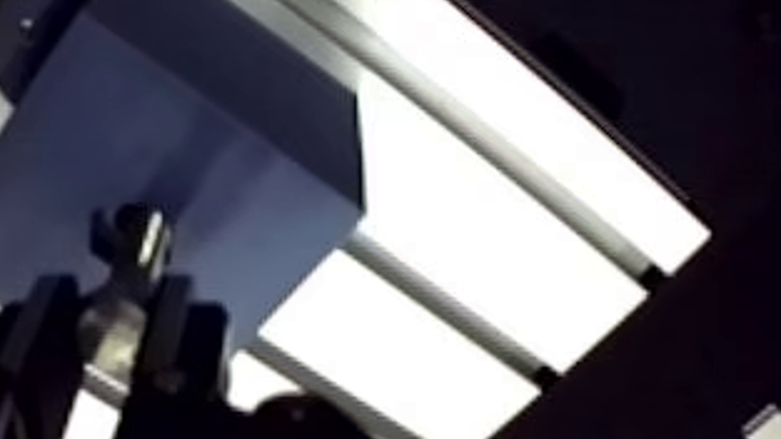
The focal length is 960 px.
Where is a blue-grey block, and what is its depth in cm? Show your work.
Pixel: (178, 115)
Edge pixels: (26, 93), (298, 283)
Span in the image = √((298 - 26)² + (283 - 93)²) = 332 px
Actual span ≈ 7.2 cm
Depth = focal length × actual span / span in the image = 960 × 7.2 / 332 = 20.8 cm
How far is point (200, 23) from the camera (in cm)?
22.6
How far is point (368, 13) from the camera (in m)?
0.254
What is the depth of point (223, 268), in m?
0.212
